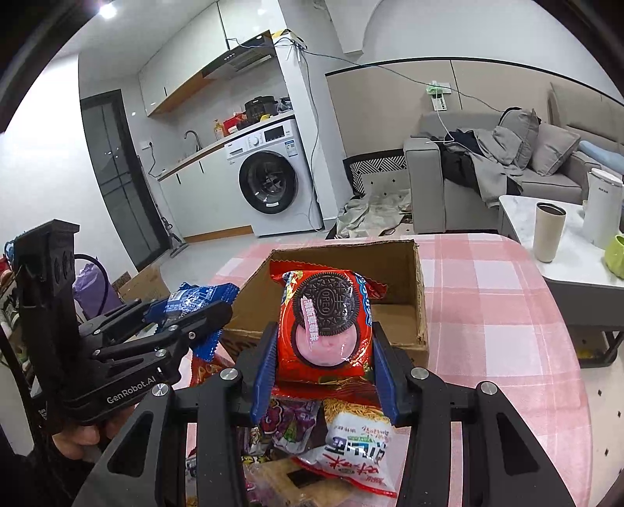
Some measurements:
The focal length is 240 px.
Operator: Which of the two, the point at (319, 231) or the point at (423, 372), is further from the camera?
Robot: Probably the point at (319, 231).
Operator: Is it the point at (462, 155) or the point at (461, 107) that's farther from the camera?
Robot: The point at (461, 107) is more distant.
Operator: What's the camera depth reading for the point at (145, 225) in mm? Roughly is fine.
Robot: Approximately 2011 mm.
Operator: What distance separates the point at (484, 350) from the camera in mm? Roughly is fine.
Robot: Close to 212 mm.
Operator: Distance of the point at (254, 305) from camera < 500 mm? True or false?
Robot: true
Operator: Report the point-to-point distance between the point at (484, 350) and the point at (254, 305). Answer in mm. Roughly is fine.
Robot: Around 273 mm.
